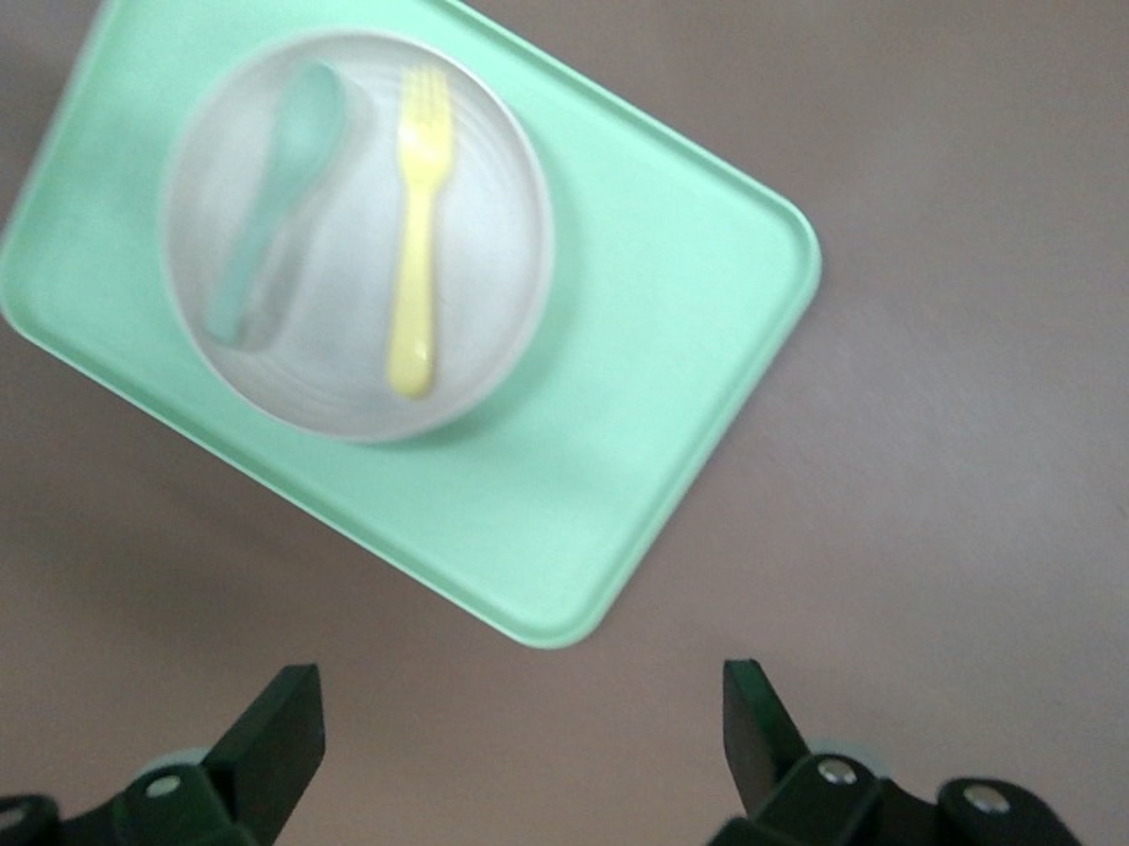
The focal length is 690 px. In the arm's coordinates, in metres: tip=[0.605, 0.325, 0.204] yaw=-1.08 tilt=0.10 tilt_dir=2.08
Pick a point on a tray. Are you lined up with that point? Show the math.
Tray: at (526, 506)
Spot straight below the gripper: (584, 492)
Error right in the picture ≈ -0.032 m
Error up in the picture ≈ -0.008 m
Picture right, in the arm's axes = (cos(yaw), sin(yaw)) = (cos(-1.08), sin(-1.08)) = (0.471, -0.882)
Picture up, in the arm's axes = (-sin(yaw), cos(yaw)) = (0.882, 0.471)
Move = error right · picture right + error up · picture up = -0.032 · (0.471, -0.882) + (-0.008) · (0.882, 0.471) = (-0.022, 0.024) m
Goal = tip + move = (0.605, 0.325) + (-0.022, 0.024) = (0.583, 0.349) m
Distance to move = √((-0.022)² + 0.024²) = 0.033 m
Lined up (within 0.02 m)? 0.033 ≥ 0.02, so no
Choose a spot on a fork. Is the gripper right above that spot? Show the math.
Fork: at (426, 133)
Spot straight below the gripper: (584, 492)
Error right in the picture ≈ -0.079 m
Error up in the picture ≈ 0.186 m
Picture right, in the arm's axes = (cos(yaw), sin(yaw)) = (cos(-1.08), sin(-1.08)) = (0.471, -0.882)
Picture up, in the arm's axes = (-sin(yaw), cos(yaw)) = (0.882, 0.471)
Move = error right · picture right + error up · picture up = -0.079 · (0.471, -0.882) + 0.186 · (0.882, 0.471) = (0.127, 0.157) m
Goal = tip + move = (0.605, 0.325) + (0.127, 0.157) = (0.732, 0.482) m
Distance to move = √(0.127² + 0.157²) = 0.202 m
Lined up (within 0.02 m)? 0.202 ≥ 0.02, so no
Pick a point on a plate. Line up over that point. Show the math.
Plate: at (307, 360)
Spot straight below the gripper: (584, 492)
Error right in the picture ≈ -0.150 m
Error up in the picture ≈ 0.072 m
Picture right, in the arm's axes = (cos(yaw), sin(yaw)) = (cos(-1.08), sin(-1.08)) = (0.471, -0.882)
Picture up, in the arm's axes = (-sin(yaw), cos(yaw)) = (0.882, 0.471)
Move = error right · picture right + error up · picture up = -0.150 · (0.471, -0.882) + 0.072 · (0.882, 0.471) = (-0.007, 0.166) m
Goal = tip + move = (0.605, 0.325) + (-0.007, 0.166) = (0.598, 0.491) m
Distance to move = √((-0.007)² + 0.166²) = 0.166 m
Lined up to begin with (within 0.02 m)? 0.166 ≥ 0.02, so no
